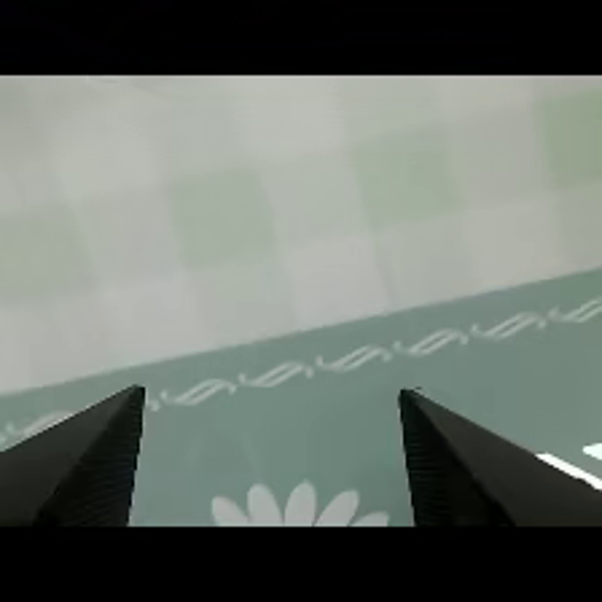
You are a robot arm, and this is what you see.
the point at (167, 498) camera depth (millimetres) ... 302
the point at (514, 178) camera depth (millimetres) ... 272
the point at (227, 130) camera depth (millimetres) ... 261
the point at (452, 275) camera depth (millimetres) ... 281
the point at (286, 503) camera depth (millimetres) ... 305
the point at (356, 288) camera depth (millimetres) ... 281
